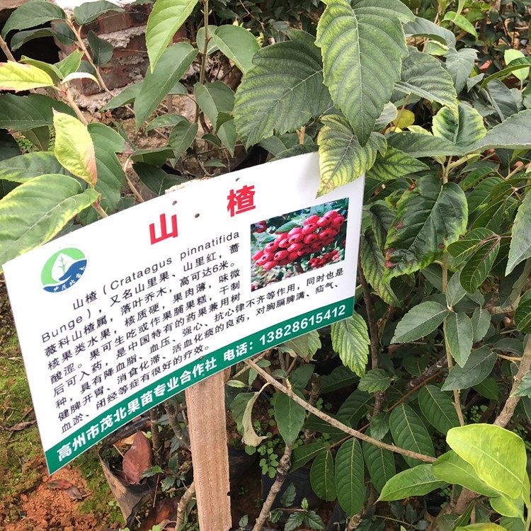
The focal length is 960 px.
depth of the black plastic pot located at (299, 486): 172.5cm
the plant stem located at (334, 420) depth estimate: 132.8cm
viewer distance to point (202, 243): 101.8cm
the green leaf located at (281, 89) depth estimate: 103.6cm
